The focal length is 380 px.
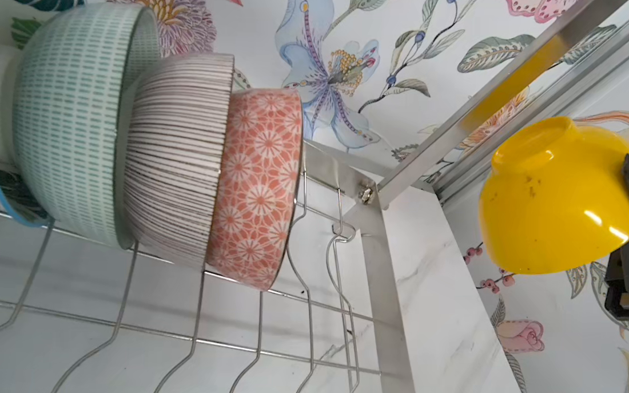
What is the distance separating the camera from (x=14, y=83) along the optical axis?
0.170 meters

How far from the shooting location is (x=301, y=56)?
1.421ft

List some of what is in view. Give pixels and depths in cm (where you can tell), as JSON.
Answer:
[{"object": "yellow bowl", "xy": [544, 201], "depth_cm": 21.7}, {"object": "flat steel leg", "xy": [387, 293]}]

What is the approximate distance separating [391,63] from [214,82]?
325 mm

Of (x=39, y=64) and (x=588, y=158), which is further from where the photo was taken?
(x=588, y=158)

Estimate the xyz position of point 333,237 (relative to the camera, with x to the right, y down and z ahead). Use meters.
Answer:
(0.021, 0.040, 0.390)

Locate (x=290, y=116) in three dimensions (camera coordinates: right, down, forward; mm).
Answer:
(-11, -37, 206)

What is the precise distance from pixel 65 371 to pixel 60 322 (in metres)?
0.025

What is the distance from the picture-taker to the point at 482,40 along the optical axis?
0.462 m

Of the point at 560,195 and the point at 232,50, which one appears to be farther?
the point at 232,50

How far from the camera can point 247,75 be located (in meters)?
0.434

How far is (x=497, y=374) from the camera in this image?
428 millimetres

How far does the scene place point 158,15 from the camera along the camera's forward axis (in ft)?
1.202

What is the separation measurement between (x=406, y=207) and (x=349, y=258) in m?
0.164

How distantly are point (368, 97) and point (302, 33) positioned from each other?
121 mm

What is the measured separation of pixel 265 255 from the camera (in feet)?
0.660

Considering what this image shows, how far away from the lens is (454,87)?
51.2 centimetres

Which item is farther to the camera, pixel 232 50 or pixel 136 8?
pixel 232 50
